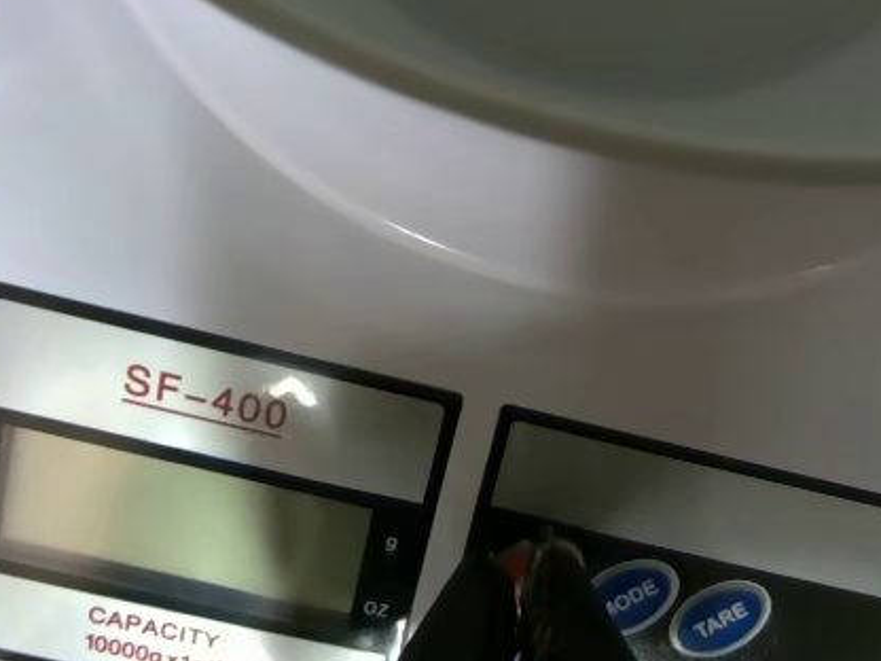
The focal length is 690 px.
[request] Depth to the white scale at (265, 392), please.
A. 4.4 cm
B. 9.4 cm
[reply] B.
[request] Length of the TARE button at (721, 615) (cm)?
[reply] 1.6 cm
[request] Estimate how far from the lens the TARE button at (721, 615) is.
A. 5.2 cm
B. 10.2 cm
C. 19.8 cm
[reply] B.
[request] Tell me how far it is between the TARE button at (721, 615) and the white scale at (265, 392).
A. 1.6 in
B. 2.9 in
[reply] B.
